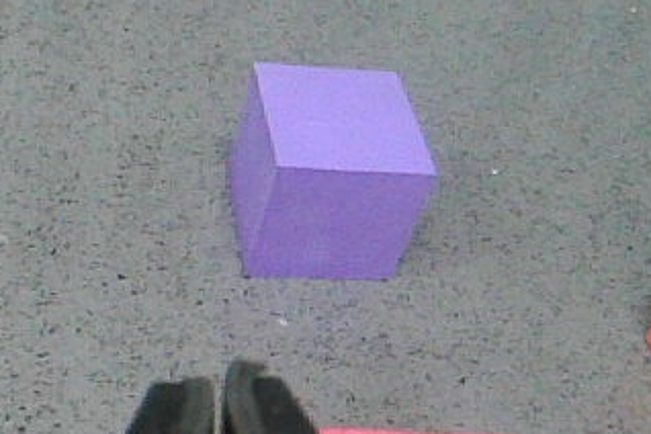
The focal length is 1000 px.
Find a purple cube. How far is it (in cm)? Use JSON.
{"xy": [330, 164], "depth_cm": 35.8}
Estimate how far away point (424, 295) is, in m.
0.402
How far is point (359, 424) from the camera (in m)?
0.353
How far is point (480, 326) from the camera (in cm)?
39.5
